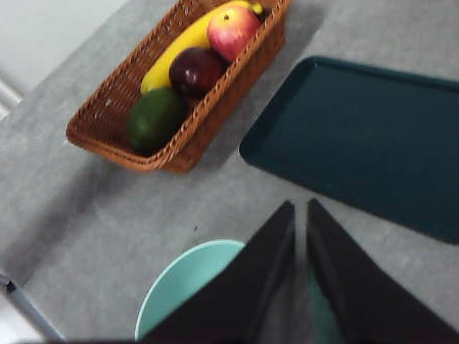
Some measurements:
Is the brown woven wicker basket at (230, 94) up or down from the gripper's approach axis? down
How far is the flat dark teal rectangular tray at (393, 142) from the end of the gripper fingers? ~13.4 inches
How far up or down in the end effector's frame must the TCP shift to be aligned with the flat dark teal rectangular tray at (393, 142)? 4.9 inches down
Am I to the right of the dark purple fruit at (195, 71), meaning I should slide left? yes
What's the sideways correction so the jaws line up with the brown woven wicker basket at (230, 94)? 3.2 inches to the left
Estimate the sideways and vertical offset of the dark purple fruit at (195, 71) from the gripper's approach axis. 4.8 inches to the left; 3.5 inches down
